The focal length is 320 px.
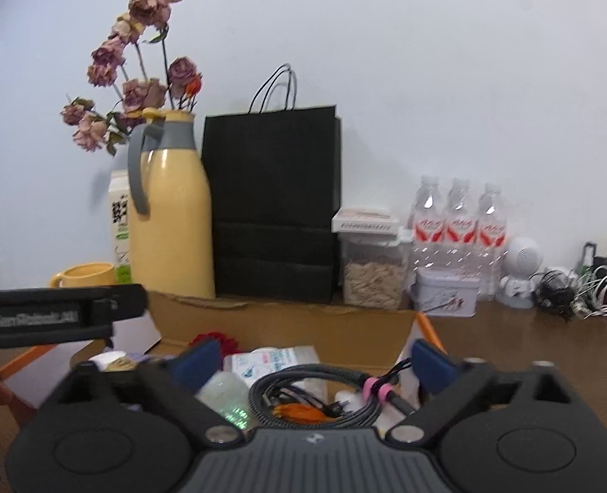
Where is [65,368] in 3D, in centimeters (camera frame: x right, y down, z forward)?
(-21.6, 10.4, 20.8)

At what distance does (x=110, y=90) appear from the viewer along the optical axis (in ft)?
2.22

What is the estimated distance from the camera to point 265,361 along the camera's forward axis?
0.25 meters

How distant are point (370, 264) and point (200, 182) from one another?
29.1 cm

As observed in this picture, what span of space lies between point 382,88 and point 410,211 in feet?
0.82

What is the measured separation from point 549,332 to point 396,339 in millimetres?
307

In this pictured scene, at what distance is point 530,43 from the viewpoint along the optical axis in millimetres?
444

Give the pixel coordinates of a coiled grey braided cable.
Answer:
(311, 389)

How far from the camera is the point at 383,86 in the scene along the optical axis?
0.55 m

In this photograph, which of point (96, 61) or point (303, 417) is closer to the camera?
point (303, 417)

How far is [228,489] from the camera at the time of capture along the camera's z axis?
39mm

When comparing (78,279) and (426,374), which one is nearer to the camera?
(426,374)

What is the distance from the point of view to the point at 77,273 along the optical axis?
16.77 inches

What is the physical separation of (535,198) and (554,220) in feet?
0.23

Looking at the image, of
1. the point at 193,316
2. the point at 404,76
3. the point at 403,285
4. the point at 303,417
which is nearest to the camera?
the point at 303,417

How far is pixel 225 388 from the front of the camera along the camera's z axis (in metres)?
0.19

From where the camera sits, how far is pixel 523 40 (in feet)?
1.47

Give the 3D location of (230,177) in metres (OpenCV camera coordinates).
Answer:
(-0.129, -0.123, 0.543)
